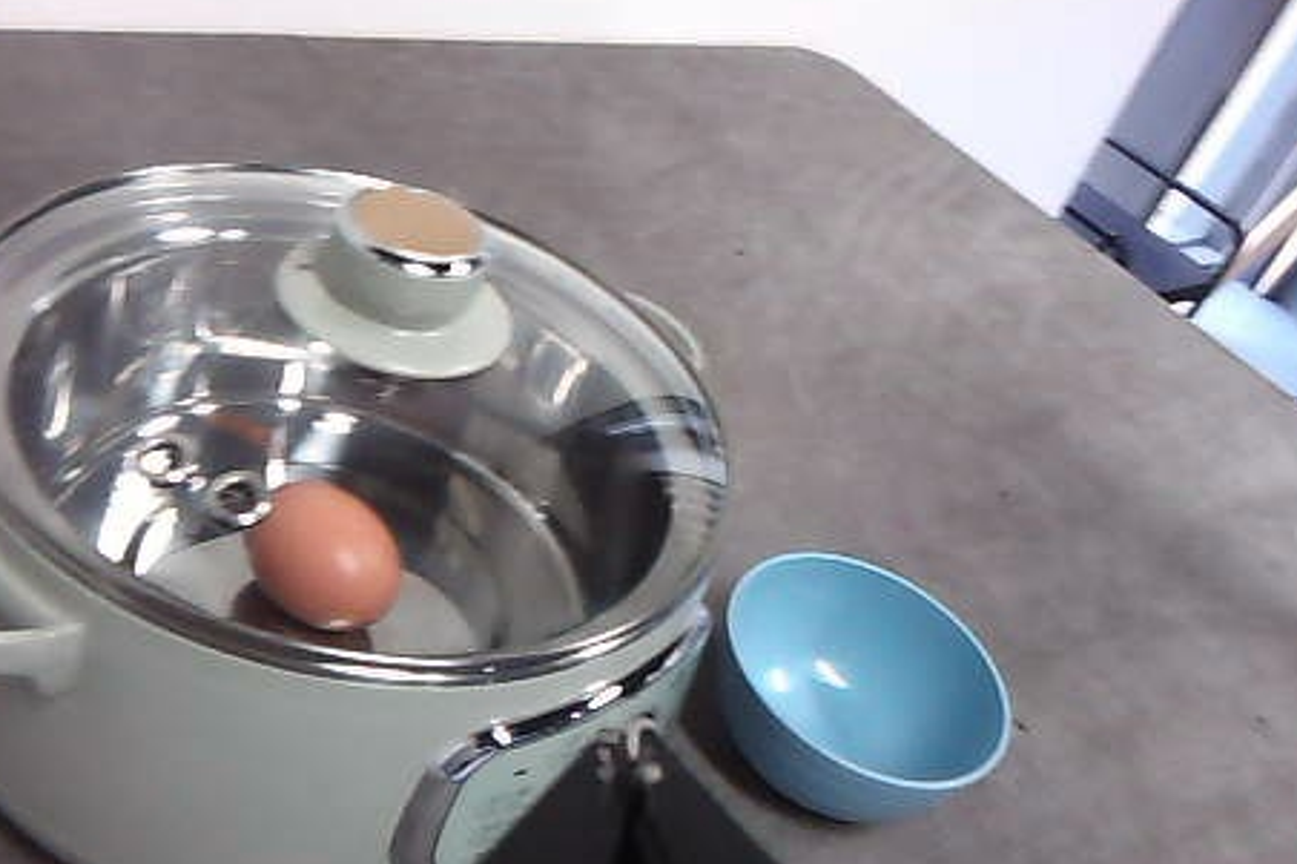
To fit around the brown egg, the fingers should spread 5.0cm.
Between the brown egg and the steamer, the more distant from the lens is the brown egg.
